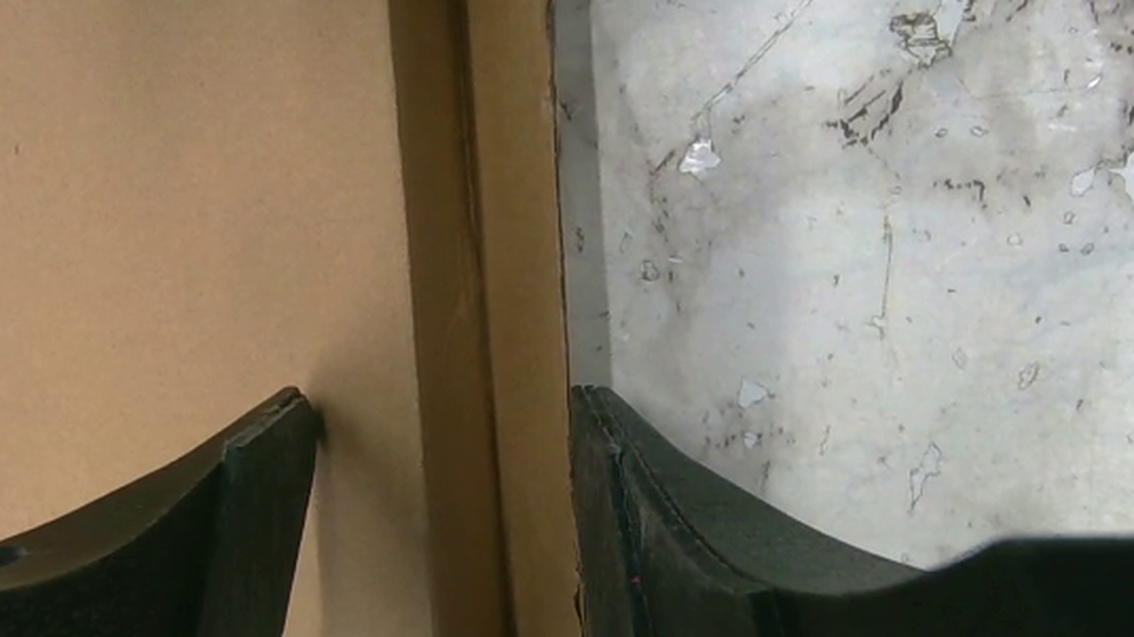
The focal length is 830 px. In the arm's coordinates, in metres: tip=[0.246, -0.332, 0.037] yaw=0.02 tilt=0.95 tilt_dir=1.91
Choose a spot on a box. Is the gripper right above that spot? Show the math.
Box: at (136, 144)
Going straight down, the gripper lands at: (441, 406)
Offset right in the picture ≈ -0.060 m
Offset up in the picture ≈ 0.050 m
Picture right, in the arm's axes = (cos(yaw), sin(yaw)) = (cos(0.02), sin(0.02)) = (1.000, 0.020)
Picture up, in the arm's axes = (-sin(yaw), cos(yaw)) = (-0.020, 1.000)
Move = offset right * picture right + offset up * picture up = -0.060 * (1.000, 0.020) + 0.050 * (-0.020, 1.000) = (-0.061, 0.049) m
New position = tip + move = (0.246, -0.332) + (-0.061, 0.049) = (0.185, -0.283) m
Distance to move = sqrt((-0.061)^2 + 0.049^2) = 0.078 m
Lined up (within 0.02 m)? 0.078 >= 0.02, so no
